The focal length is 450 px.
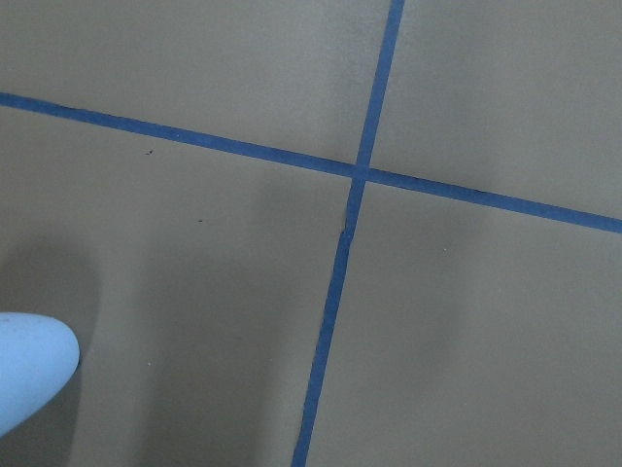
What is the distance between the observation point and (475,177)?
1.093 ft

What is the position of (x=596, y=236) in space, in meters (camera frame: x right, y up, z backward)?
(0.208, -0.004, -0.329)

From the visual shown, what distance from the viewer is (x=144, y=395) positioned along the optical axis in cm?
33.0

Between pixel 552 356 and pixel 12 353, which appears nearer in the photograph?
pixel 12 353

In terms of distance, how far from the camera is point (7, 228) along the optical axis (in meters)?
0.338

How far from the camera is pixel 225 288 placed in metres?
0.333

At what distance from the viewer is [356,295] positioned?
331 mm

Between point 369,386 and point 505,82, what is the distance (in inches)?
9.74

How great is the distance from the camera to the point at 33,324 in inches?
11.40

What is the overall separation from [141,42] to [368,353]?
0.291m

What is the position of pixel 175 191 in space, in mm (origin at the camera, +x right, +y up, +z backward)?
(-103, 31, -337)

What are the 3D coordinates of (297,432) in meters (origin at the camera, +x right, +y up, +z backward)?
(-0.010, -0.146, -0.327)

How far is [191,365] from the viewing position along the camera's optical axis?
331 millimetres

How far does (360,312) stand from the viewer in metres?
0.330

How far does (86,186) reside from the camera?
1.112 ft

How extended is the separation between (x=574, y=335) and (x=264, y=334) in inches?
8.90

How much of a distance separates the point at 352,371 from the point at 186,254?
0.150 meters

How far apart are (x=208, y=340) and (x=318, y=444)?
4.33 inches

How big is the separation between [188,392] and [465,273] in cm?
22.1

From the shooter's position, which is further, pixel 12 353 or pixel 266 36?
pixel 266 36
